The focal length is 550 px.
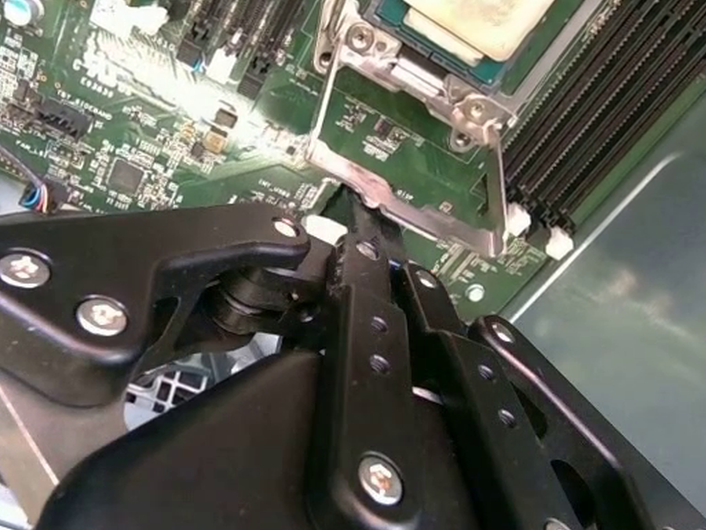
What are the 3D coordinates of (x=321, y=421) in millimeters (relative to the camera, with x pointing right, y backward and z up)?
(-4, -72, -20)

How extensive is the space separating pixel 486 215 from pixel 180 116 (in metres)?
0.119

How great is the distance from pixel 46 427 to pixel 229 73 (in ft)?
0.413

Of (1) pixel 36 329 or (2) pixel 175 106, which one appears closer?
(1) pixel 36 329

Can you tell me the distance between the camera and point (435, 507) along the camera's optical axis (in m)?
0.072

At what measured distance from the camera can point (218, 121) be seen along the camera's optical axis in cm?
18.7

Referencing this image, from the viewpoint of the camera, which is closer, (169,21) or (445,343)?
(445,343)

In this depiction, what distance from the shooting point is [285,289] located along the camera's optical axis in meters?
0.117

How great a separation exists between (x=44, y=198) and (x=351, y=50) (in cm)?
11.6

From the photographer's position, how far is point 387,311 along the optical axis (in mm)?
100

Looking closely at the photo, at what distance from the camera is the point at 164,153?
19.3 cm

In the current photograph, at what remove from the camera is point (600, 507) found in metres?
0.095

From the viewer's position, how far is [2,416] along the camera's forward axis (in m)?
0.063

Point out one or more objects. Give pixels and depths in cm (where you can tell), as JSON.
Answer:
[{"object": "cpu cover", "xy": [436, 80], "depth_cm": 17.9}, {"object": "silver lever", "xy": [414, 216]}]

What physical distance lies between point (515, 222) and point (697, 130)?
6.8 centimetres

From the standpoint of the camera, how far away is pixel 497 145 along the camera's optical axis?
19.4cm

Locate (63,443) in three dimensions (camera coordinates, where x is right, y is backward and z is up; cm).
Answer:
(-3.4, -6.2, -2.1)

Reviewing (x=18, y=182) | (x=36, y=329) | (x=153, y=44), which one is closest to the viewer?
(x=36, y=329)
